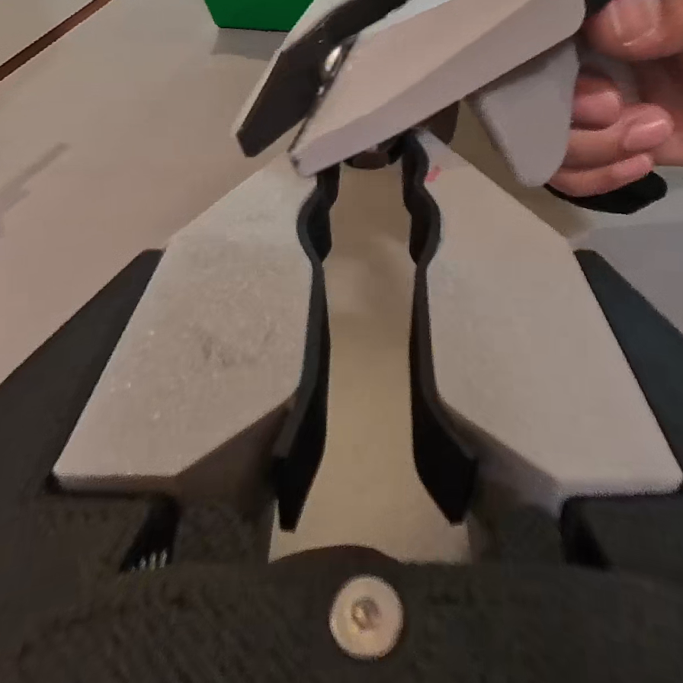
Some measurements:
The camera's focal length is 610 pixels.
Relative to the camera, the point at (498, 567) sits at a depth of 2.3 inches.
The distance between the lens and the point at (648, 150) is 6.9 inches.
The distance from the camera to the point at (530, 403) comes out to 2.9 inches.
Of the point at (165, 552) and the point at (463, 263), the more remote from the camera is the point at (463, 263).
